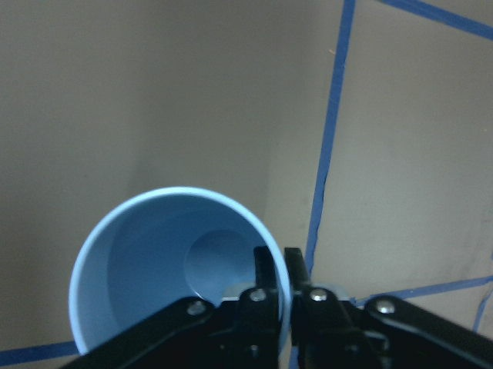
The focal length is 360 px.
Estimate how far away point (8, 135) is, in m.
0.178
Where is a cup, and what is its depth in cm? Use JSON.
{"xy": [173, 244], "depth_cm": 19.6}
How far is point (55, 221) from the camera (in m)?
0.197
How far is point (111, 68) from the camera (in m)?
0.191
